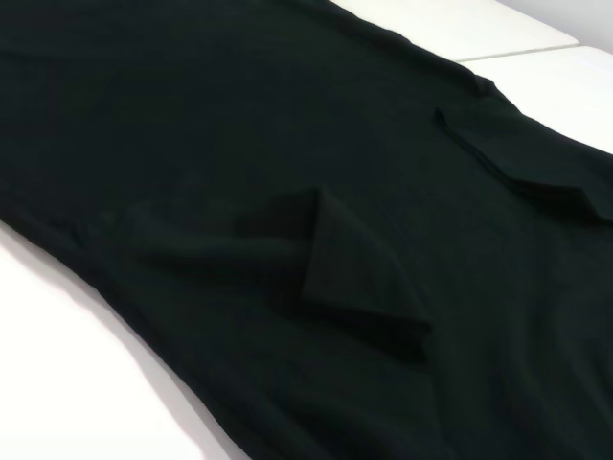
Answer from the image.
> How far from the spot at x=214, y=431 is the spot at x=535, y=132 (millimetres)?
421 millimetres.
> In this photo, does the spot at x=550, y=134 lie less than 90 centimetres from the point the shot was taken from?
Yes.
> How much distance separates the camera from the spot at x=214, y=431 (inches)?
9.1 inches.
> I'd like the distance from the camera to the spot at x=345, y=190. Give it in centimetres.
39.1 centimetres.
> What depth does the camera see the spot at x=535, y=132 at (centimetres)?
52.9 centimetres.
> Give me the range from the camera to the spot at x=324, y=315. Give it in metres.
0.294 metres.
